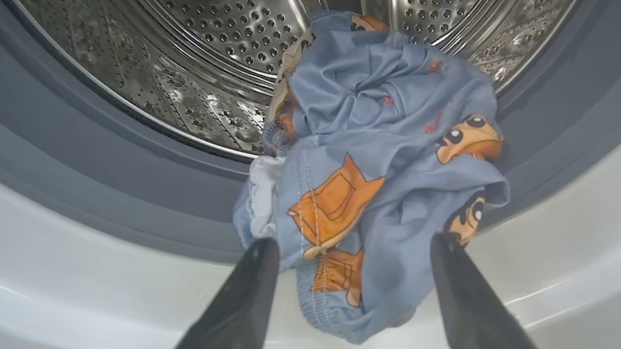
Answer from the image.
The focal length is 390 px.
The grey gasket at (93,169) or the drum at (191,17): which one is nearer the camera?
the grey gasket
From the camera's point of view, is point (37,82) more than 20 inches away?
nope
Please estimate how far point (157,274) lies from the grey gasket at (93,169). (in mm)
approximately 63 millimeters
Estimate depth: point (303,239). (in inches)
approximately 6.1 inches
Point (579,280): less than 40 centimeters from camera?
yep
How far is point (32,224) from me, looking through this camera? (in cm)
approximately 19.0 centimeters
